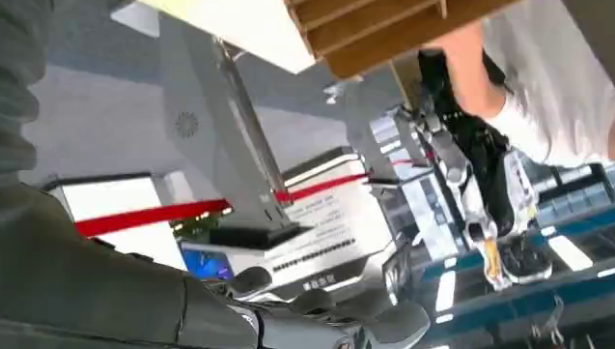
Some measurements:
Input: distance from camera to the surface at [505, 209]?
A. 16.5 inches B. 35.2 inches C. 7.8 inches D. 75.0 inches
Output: D.
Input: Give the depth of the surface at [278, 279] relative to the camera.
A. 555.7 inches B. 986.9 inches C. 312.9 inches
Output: C.
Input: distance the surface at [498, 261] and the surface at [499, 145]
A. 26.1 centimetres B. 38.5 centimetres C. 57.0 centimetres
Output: C.
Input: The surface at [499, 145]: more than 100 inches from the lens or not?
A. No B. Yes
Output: A.
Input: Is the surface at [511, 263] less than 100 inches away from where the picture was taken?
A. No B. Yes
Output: B.
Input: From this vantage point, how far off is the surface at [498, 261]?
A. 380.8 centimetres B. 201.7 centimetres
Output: B.
